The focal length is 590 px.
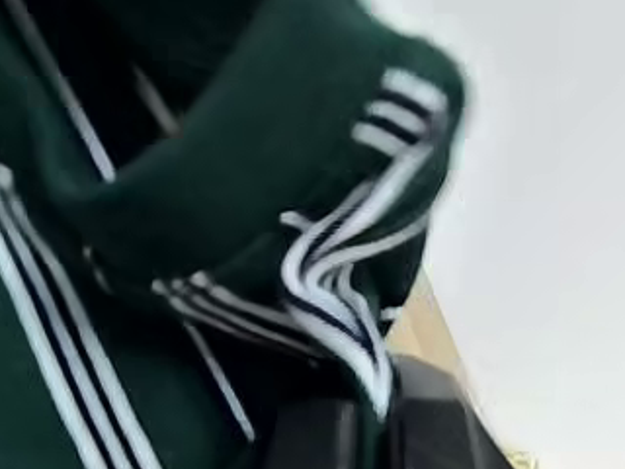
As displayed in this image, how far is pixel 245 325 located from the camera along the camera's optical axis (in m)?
0.083

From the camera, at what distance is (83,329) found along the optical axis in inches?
3.78

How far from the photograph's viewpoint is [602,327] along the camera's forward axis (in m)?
0.493

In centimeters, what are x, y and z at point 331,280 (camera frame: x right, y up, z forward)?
(0.3, -0.6, 8.0)

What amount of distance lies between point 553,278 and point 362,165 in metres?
0.480

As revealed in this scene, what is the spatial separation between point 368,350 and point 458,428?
0.015m

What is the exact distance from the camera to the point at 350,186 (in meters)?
0.079

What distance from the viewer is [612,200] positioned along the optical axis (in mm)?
494

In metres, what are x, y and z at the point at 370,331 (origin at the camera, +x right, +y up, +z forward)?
(0.008, -0.013, 0.078)

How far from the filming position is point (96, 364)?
95 mm

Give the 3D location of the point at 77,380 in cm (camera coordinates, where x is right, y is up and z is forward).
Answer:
(-3.8, -2.3, 9.3)

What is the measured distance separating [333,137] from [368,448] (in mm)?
39

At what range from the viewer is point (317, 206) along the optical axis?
8.0cm

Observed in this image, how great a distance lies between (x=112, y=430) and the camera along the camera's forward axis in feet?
0.299

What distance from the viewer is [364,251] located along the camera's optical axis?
0.263 feet
